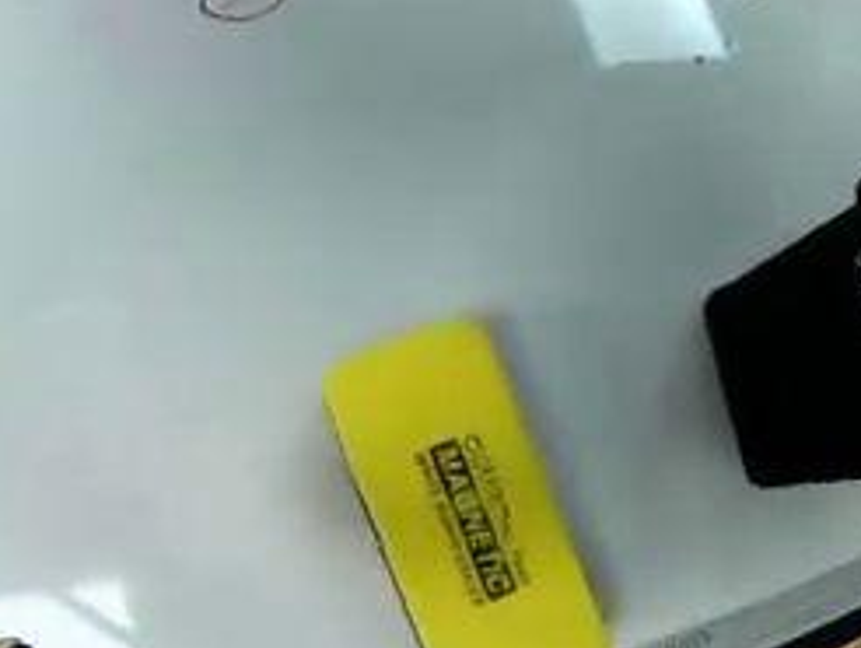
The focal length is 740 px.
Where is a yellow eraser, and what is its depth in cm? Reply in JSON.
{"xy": [421, 408], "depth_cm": 20.1}
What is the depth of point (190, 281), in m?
0.227
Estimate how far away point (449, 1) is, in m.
0.263
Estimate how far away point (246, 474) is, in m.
0.216
